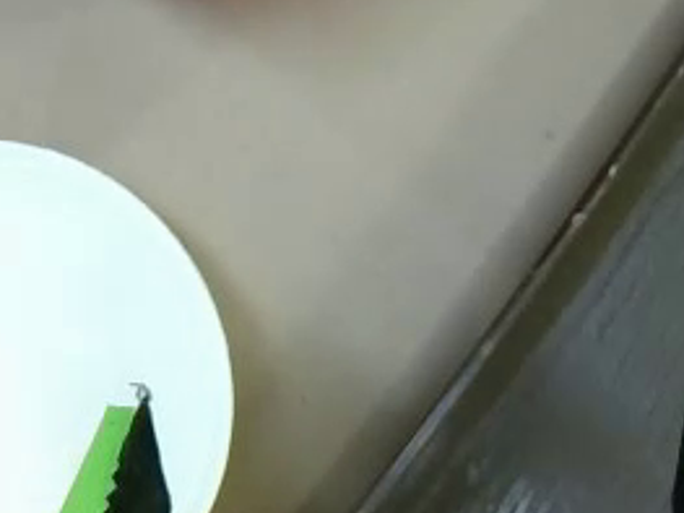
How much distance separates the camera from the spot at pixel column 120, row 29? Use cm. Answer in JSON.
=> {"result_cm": 25.4}
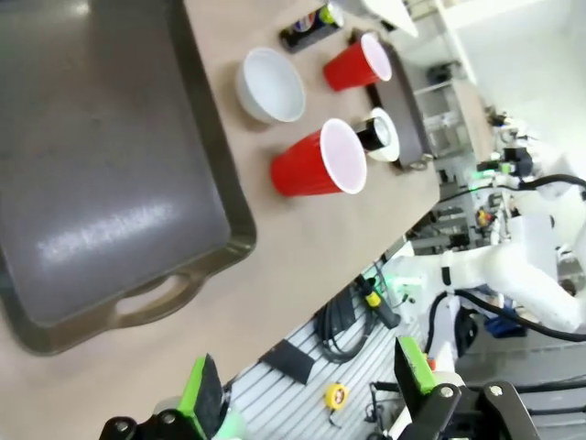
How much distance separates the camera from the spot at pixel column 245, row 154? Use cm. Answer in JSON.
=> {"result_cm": 42.9}
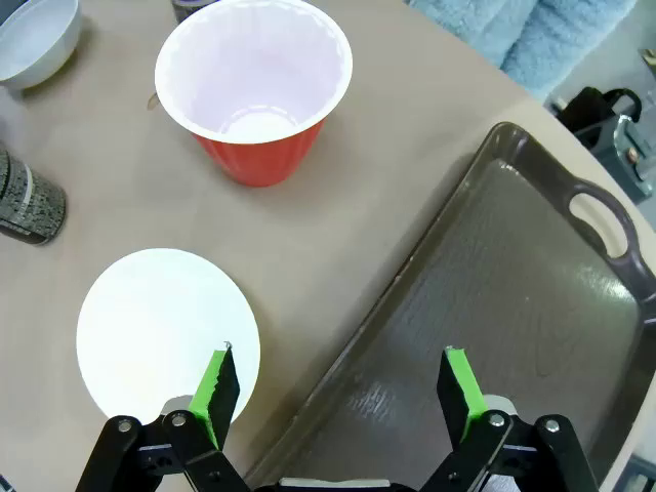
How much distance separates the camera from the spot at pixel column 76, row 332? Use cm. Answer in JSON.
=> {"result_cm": 22.5}
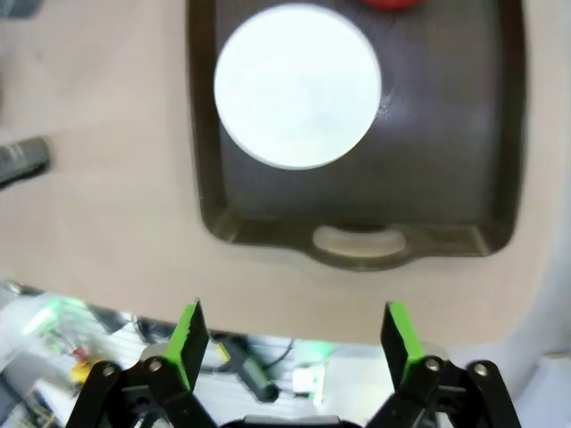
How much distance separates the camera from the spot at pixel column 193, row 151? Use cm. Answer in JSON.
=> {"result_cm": 26.7}
